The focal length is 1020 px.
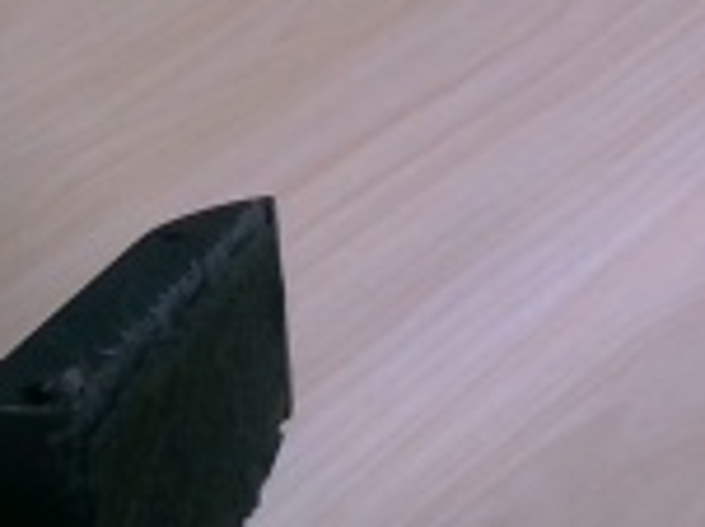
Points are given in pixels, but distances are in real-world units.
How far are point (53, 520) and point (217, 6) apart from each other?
29.5cm

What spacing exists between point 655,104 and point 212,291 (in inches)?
9.59

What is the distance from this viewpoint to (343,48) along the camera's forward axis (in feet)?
1.083

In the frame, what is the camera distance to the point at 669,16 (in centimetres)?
31.8

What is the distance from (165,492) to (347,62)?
26.0 centimetres

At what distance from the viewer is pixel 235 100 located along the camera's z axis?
12.80 inches

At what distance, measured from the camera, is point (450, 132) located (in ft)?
1.008

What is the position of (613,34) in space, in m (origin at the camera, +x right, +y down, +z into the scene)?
(0.084, -0.074, 0.318)

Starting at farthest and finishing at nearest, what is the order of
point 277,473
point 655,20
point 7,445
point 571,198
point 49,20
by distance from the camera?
1. point 49,20
2. point 655,20
3. point 571,198
4. point 277,473
5. point 7,445

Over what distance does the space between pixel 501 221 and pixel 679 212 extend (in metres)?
0.051

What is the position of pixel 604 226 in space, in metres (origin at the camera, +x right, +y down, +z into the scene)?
(0.072, -0.010, 0.283)

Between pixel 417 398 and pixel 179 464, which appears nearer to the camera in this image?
pixel 179 464

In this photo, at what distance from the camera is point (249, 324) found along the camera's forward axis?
0.309 feet

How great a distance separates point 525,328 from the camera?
0.890 feet

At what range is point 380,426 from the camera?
0.265m

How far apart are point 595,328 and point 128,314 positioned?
0.672 ft

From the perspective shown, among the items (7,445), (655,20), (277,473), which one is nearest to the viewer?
(7,445)

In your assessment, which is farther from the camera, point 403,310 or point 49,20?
point 49,20

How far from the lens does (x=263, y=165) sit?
0.311m

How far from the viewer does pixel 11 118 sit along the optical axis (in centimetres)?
33.3

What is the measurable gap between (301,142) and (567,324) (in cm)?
10.0

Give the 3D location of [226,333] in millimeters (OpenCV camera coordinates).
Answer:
(-10, 6, 89)

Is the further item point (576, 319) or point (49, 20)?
point (49, 20)
